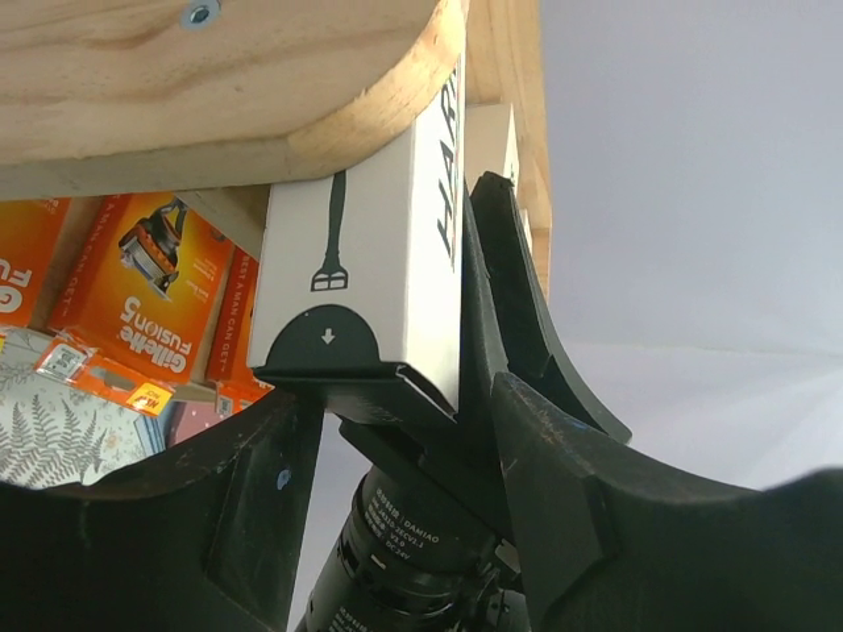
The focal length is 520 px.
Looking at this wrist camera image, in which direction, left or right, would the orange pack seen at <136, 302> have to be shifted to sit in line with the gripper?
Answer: Right.
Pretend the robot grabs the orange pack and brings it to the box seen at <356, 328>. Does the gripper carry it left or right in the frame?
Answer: Right.
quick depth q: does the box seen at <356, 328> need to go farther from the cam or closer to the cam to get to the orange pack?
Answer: Farther.
